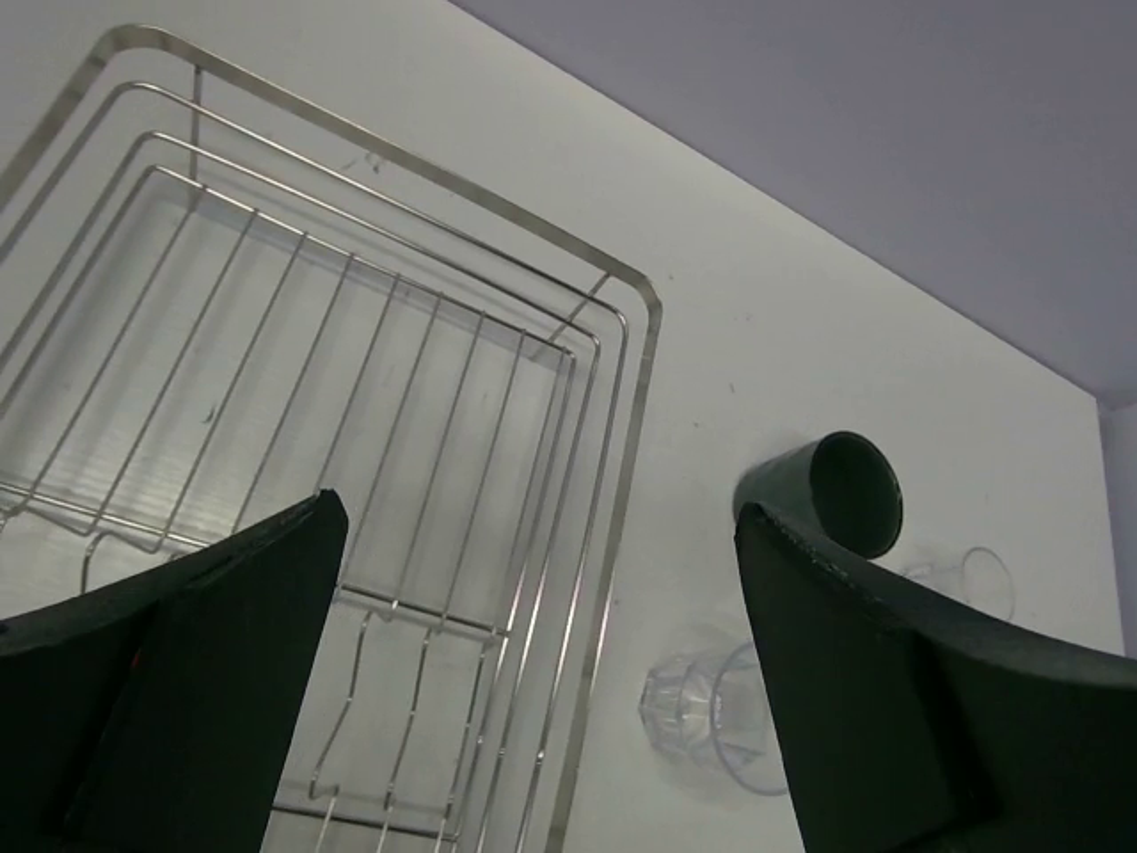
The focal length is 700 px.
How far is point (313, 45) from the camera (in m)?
0.488
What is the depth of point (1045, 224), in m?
0.624
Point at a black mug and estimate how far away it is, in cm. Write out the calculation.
Position in the image: (835, 484)
Opposite edges: (759, 466), (902, 507)
Span in the image = √((902 - 759)² + (507 - 466)²) = 149 px
True span ≈ 10.4 cm
Distance = focal length · true span / span in the image = 700 · 10.4 / 149 = 48.9 cm
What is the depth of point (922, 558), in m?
0.618
